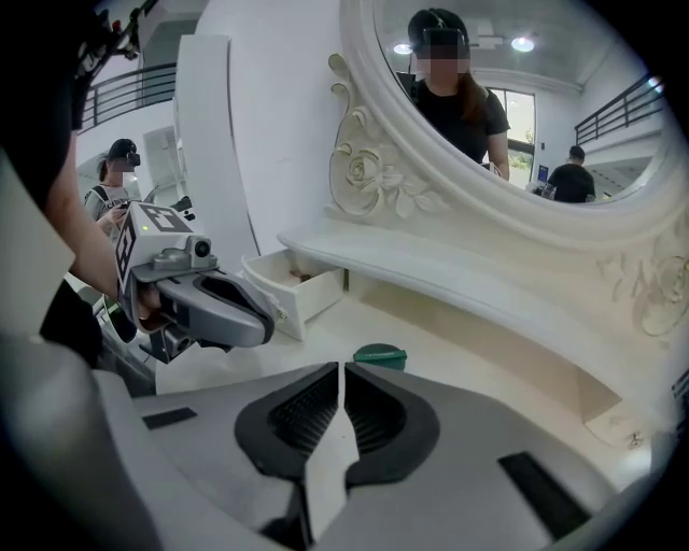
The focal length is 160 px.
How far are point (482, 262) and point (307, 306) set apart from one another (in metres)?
0.242

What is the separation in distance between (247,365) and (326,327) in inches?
4.50

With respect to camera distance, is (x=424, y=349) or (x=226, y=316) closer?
(x=226, y=316)

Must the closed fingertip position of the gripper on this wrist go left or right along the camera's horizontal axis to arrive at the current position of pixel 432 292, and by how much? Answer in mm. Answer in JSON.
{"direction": "right", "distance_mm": 88}

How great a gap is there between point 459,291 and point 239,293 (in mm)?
203

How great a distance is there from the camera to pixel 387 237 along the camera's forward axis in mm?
248

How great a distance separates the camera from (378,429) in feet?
0.208

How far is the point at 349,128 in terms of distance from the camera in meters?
0.216

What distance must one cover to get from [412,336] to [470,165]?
8.73 inches

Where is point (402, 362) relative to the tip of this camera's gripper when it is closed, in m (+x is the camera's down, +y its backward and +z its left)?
(0.034, -0.048, -0.067)

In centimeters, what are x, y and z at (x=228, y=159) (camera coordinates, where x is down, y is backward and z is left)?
(-59.0, -59.5, 57.2)

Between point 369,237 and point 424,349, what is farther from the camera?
point 369,237

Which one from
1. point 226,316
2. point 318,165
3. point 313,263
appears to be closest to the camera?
point 226,316

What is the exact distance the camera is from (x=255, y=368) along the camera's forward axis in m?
0.167

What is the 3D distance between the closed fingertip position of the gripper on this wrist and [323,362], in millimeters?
83

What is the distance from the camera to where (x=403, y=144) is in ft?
0.577

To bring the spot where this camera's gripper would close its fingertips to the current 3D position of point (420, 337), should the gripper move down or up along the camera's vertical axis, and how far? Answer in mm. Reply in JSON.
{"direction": "down", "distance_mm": 24}

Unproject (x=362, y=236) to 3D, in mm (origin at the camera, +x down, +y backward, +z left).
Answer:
(-68, -252, -28)

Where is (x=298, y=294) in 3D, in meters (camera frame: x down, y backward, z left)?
(0.016, -0.169, 0.049)

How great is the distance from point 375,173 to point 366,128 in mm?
77

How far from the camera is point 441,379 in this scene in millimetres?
147

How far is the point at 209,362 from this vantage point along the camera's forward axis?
169mm

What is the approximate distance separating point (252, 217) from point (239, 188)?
16.9 cm

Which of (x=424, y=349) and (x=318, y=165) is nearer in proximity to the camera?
(x=424, y=349)

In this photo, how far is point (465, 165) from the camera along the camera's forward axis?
13.9 cm

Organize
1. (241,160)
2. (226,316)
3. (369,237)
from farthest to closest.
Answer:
(241,160), (369,237), (226,316)

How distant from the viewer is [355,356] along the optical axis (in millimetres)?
161
